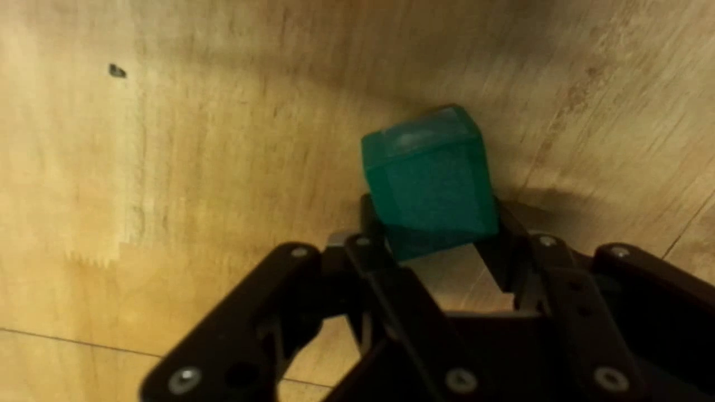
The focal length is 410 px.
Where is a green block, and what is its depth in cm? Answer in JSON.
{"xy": [433, 187], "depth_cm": 13.9}
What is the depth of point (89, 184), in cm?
19.0
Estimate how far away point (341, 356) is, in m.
0.23
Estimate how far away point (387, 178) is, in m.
0.14
